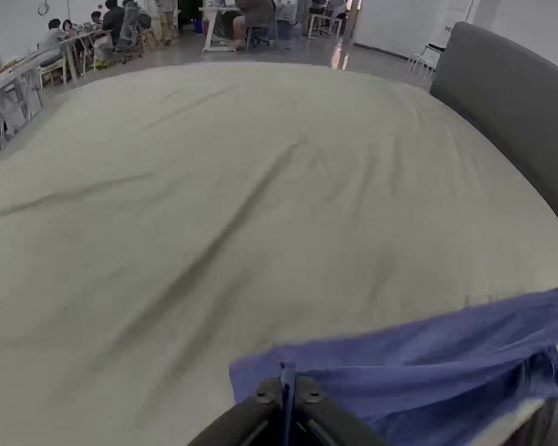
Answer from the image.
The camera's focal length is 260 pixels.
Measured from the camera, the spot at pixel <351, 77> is 1.07 m away.
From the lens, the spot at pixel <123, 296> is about 0.27 m away.
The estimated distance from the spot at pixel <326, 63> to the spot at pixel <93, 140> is 4.16 m.
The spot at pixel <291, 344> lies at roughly 0.25 m from the camera.
